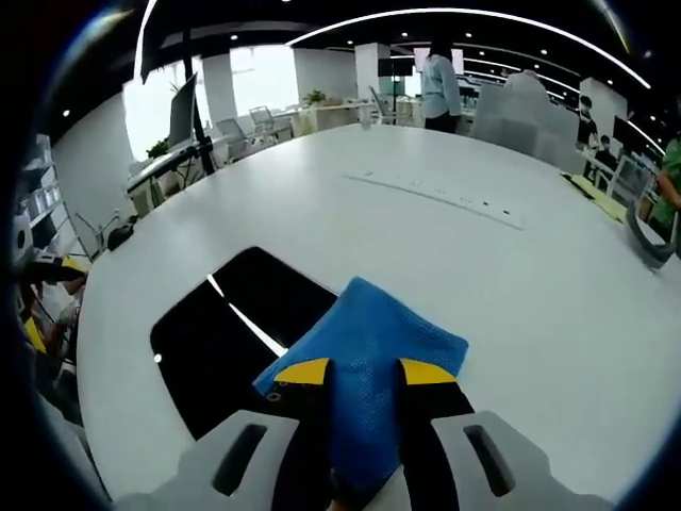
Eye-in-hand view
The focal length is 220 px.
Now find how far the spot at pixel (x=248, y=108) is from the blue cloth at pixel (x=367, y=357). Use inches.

222.4 in

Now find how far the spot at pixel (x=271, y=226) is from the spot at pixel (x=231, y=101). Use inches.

211.2 in

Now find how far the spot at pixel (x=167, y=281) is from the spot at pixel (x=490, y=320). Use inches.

13.8 in

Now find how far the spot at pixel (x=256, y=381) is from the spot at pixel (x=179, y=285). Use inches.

6.8 in

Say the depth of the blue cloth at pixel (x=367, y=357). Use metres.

0.115 m

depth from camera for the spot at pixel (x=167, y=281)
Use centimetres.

21.4 cm

